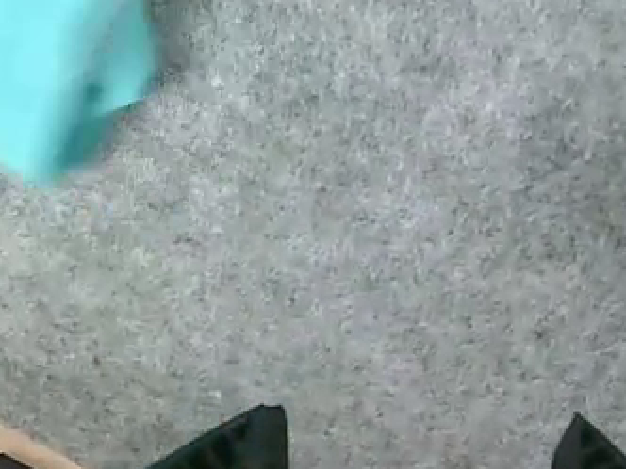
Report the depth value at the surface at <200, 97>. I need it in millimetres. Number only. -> 202
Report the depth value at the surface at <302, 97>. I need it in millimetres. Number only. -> 200
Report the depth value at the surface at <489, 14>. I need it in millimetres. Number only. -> 192
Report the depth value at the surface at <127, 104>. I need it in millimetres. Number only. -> 199
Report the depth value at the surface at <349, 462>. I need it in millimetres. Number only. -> 234
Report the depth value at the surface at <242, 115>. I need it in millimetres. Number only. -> 203
